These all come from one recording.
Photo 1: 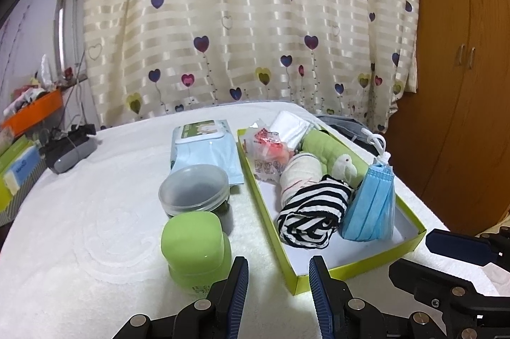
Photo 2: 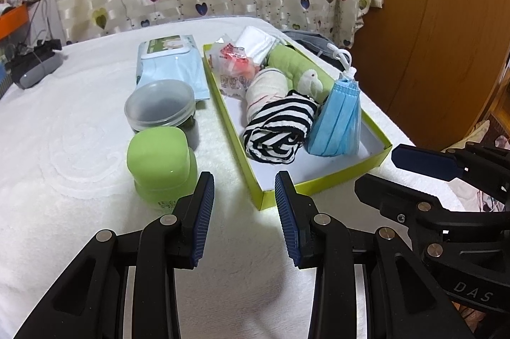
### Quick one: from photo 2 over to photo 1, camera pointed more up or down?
up

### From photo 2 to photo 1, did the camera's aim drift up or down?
up

